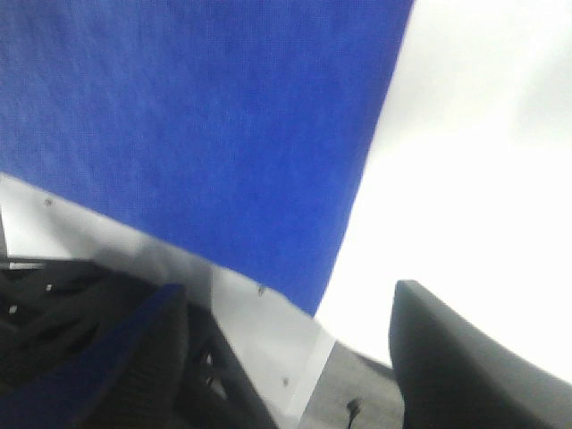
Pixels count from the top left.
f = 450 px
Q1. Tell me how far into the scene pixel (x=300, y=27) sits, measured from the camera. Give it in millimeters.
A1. 173

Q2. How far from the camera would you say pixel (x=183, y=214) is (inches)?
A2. 9.4

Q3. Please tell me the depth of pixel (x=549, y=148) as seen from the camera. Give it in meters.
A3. 0.170

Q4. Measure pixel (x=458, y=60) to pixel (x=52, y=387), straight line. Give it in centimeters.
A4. 15.7

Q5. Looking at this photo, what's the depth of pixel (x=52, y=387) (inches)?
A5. 2.8

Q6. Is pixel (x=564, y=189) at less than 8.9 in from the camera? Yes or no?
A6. yes

